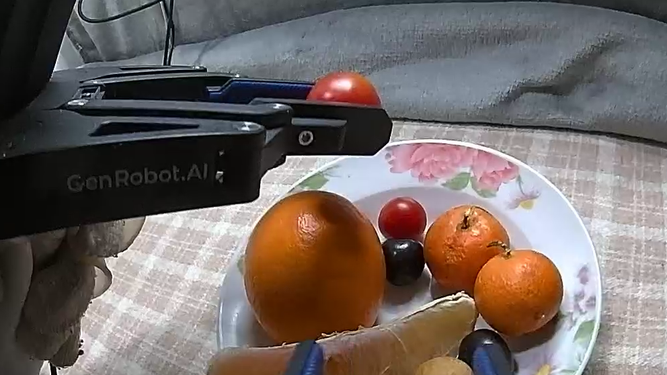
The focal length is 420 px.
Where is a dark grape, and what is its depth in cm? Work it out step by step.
Position in the image: (403, 261)
Edges: (401, 238), (407, 286)
Size in the image = sqrt((407 - 401)**2 + (286 - 238)**2) = 48 px
Physical size ~ 2.4 cm
Depth = focal length * physical size / size in the image = 420 * 2.4 / 48 = 21.0 cm
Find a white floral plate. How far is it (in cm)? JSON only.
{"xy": [533, 189], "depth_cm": 19.8}
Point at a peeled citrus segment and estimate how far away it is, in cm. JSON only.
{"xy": [391, 337], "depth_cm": 15.8}
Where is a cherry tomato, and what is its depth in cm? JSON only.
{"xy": [403, 218], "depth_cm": 21.3}
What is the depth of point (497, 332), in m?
0.161
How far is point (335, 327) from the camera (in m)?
0.160
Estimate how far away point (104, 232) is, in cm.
11.8
